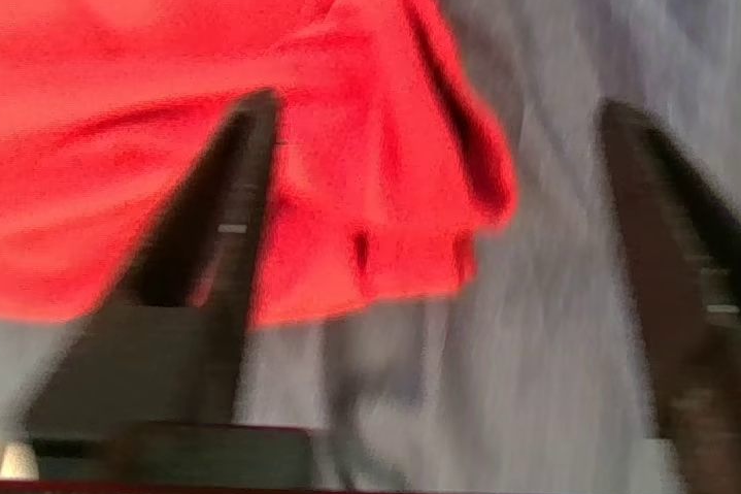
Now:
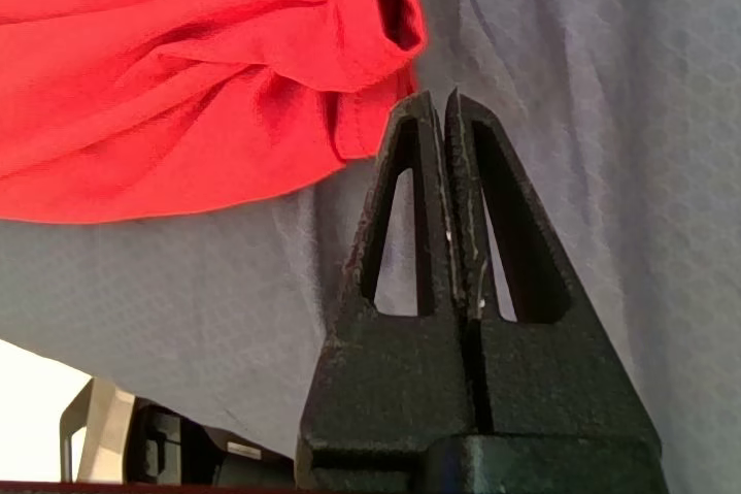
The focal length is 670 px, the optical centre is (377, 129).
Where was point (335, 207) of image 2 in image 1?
[348, 329]
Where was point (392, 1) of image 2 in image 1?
[471, 143]
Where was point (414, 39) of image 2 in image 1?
[502, 194]
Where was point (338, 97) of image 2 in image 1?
[369, 225]
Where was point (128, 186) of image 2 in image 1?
[70, 283]
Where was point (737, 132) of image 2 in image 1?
out of view
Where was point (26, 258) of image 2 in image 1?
out of view
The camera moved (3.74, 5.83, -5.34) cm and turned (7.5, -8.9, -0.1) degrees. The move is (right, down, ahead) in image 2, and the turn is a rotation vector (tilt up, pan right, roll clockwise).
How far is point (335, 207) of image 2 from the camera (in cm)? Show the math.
Match in image 1: (348, 329)
Lens distortion: small
Corrected for the turn = (348, 329) rotated by (-7.5, 8.9, 0.1) degrees = (453, 431)
Shift in y = 431 - 207 = 224 px
Pixels from centre = 431 - 129 = 302 px
Depth = (focal length * move down - pixels from centre * move ahead) / shift = (670 * 5.83 - 302 * (-5.34)) / 224 = (3906.1 - (-1612.68)) / 224 = 5518.78 / 224 = 24.6 cm
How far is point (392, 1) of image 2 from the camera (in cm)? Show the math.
Match in image 1: (471, 143)
Lens distortion: small
Corrected for the turn = (471, 143) rotated by (-7.5, 8.9, 0.1) degrees = (582, 234)
Shift in y = 234 - 1 = 233 px
Pixels from centre = 234 - 129 = 105 px
Depth = (focal length * move down - pixels from centre * move ahead) / shift = (670 * 5.83 - 105 * (-5.34)) / 233 = (3906.1 - (-560.7)) / 233 = 4466.8 / 233 = 19.2 cm
